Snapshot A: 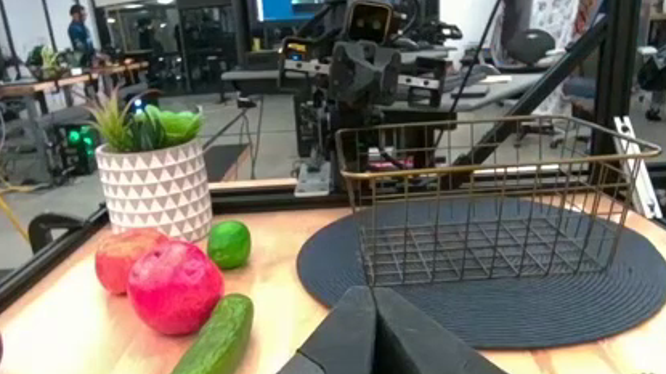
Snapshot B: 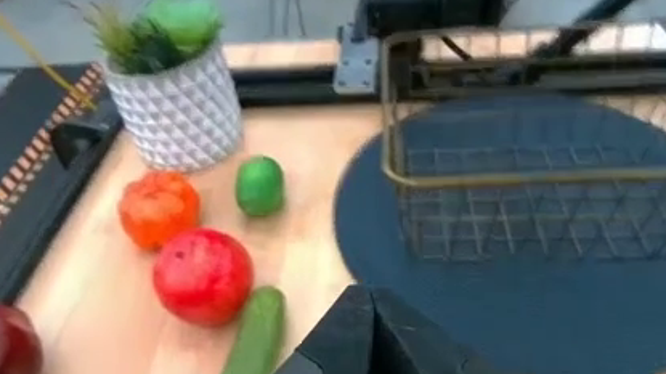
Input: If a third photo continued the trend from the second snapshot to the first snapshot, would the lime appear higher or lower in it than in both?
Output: lower
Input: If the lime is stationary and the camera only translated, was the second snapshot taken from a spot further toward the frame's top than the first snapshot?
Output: no
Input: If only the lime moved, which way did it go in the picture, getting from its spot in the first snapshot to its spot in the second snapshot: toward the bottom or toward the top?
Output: toward the top
